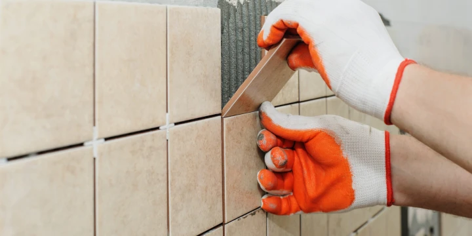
<question>How wide is the orange rubber palm glove @ column 321, row 163 where the fingers would close on it, in cm?</question>
<answer>11.1 cm.</answer>
<question>Report the point-to-point distance between the orange rubber palm glove @ column 321, row 163 and the red stripe on glove cuff @ column 388, row 171. Answer in cm.</question>
<answer>7.8 cm.</answer>
<question>Depth-wise, the red stripe on glove cuff @ column 388, row 171 or the beige ceramic tile @ column 193, row 62: which comes first?</question>
<answer>The beige ceramic tile.</answer>
<question>How long is the beige ceramic tile @ column 193, row 62, in cm?</question>
<answer>10.8 cm.</answer>
<question>How long is the white plastic tile spacer @ column 95, row 142, in cm?</question>
<answer>2.6 cm.</answer>
<question>How long would a straight line from the white plastic tile spacer @ column 95, row 142 to the beige ceramic tile @ column 193, row 62 be, in cm?</question>
<answer>13.2 cm.</answer>
